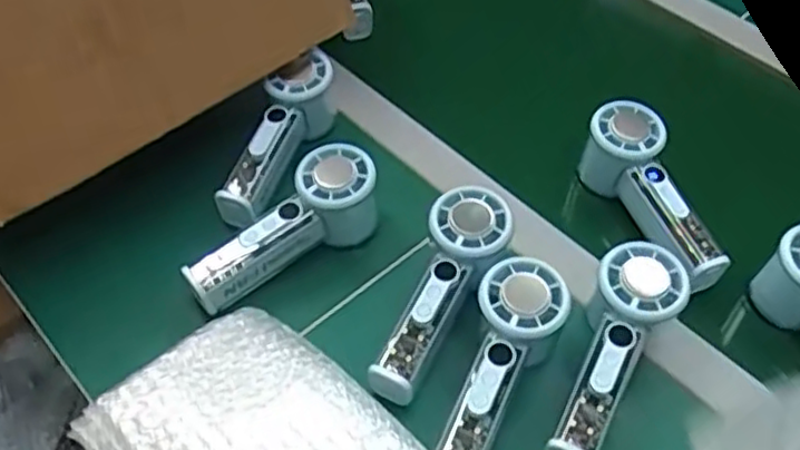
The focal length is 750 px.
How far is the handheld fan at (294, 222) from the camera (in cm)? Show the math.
Edge pixels: (181, 274), (377, 176)
Physical size ≈ 16.0 cm
Size in the image = √((377 - 181)² + (274 - 176)²) = 219 px
Depth = focal length · physical size / size in the image = 750 · 16.0 / 219 = 54.8 cm
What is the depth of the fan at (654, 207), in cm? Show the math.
Edge pixels: (589, 121), (730, 263)
Physical size ≈ 15.2 cm
Size in the image = √((730 - 589)² + (263 - 121)²) = 200 px
Depth = focal length · physical size / size in the image = 750 · 15.2 / 200 = 57.0 cm
